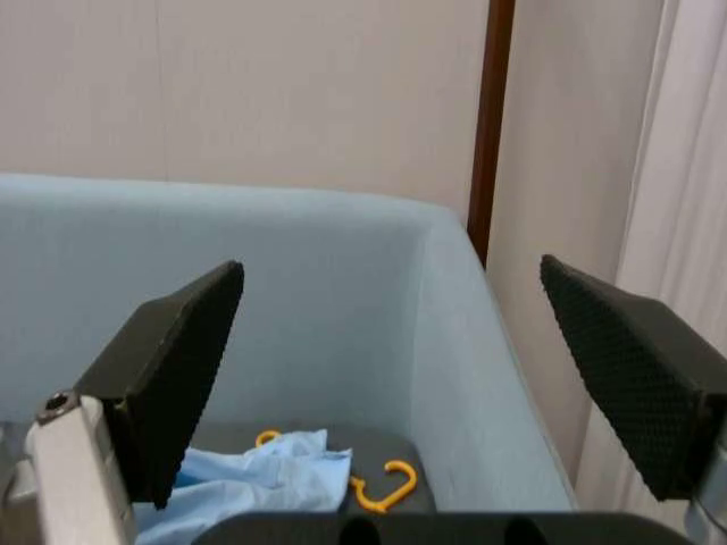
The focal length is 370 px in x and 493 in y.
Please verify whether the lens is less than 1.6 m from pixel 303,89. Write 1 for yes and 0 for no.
1
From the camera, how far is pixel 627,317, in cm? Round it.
From the lens, pixel 627,317 is about 9 cm away.
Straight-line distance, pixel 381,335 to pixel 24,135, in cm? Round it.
Measured in 3D, the distance from pixel 381,335 to pixel 24,135 is 84 cm.
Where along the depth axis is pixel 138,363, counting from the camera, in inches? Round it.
In camera coordinates, pixel 138,363 has a depth of 3 in.
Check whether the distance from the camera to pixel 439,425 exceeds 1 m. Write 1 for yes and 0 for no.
0
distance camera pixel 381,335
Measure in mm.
The camera sees pixel 381,335 at a depth of 759 mm.
